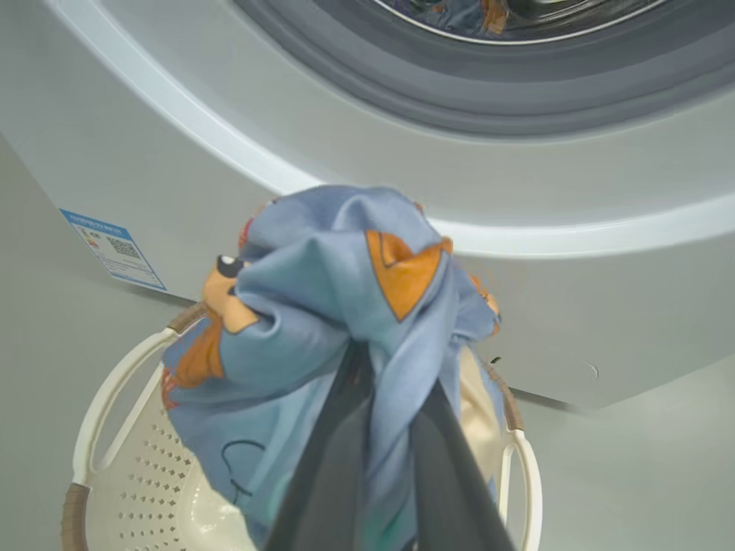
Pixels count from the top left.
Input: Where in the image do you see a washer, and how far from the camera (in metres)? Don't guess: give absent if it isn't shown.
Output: (119, 154), 0.266 m
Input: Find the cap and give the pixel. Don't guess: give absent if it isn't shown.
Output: absent
